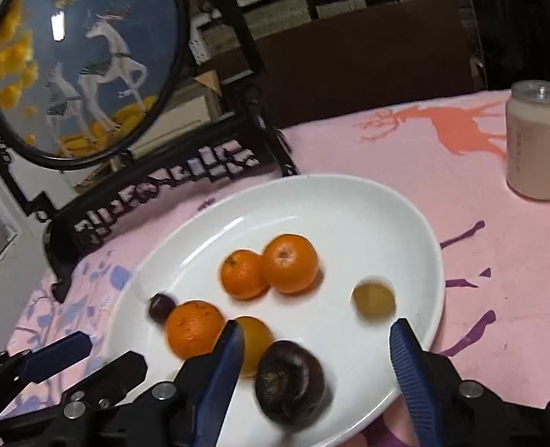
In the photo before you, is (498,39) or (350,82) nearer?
(498,39)

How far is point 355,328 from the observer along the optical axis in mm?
190

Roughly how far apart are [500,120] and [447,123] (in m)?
0.071

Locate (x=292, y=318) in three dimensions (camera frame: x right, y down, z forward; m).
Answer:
(0.011, 0.064, 0.217)

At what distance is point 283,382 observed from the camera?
0.490 feet

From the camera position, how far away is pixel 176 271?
0.297m

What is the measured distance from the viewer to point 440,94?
0.857 m

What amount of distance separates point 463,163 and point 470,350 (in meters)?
0.206

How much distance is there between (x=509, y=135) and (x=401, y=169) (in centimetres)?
12.2

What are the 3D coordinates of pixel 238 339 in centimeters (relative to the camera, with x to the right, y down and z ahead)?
(-1.4, 4.2, 11.3)

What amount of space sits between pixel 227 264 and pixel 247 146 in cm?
20.6

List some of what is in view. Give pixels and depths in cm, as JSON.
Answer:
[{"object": "pink drink can", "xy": [542, 140], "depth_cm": 17.7}, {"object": "dark plum", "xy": [291, 390], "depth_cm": 14.4}, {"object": "white oval plate", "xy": [408, 237], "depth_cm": 20.6}]

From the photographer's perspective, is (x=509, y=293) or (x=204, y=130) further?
(x=204, y=130)

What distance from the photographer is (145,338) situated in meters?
0.247

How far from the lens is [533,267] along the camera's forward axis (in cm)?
16.6

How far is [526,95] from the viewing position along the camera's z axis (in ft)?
0.587

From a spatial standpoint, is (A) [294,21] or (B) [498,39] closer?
(B) [498,39]

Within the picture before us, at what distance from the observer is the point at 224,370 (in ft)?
0.311
